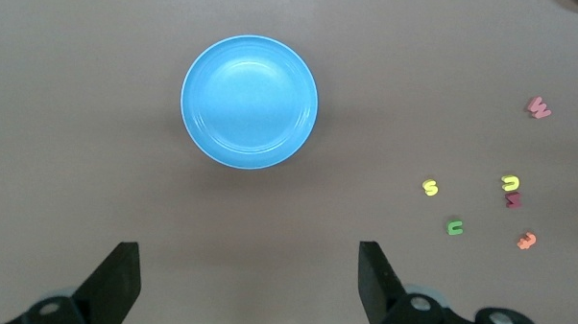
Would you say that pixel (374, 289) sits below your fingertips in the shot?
Yes.
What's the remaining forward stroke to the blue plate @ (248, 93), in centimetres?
40.0 centimetres.
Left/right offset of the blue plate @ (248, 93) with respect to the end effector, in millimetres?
29 millimetres to the left.
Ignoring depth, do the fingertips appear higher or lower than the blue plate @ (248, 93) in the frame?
Lower.
